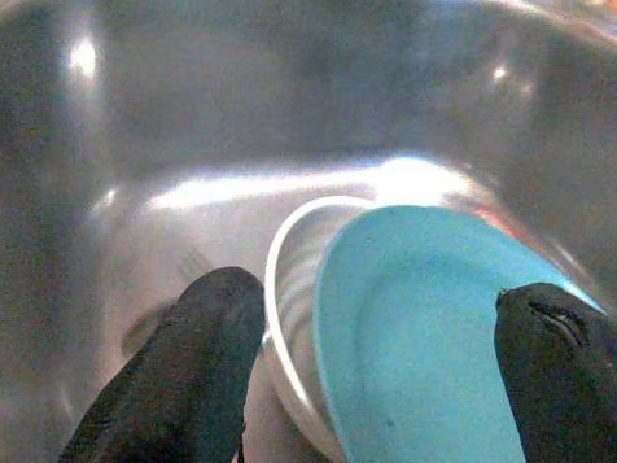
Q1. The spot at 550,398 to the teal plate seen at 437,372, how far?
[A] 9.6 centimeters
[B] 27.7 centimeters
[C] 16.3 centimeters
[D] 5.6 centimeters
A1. C

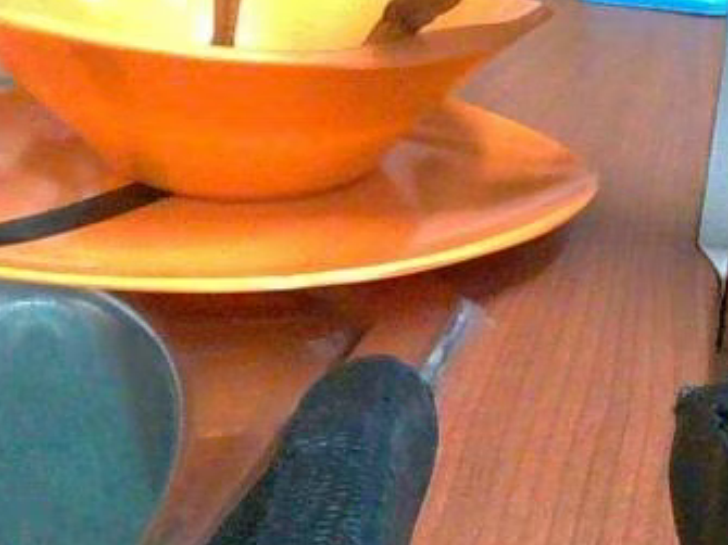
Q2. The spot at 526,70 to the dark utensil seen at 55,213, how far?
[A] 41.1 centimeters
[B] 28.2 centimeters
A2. B

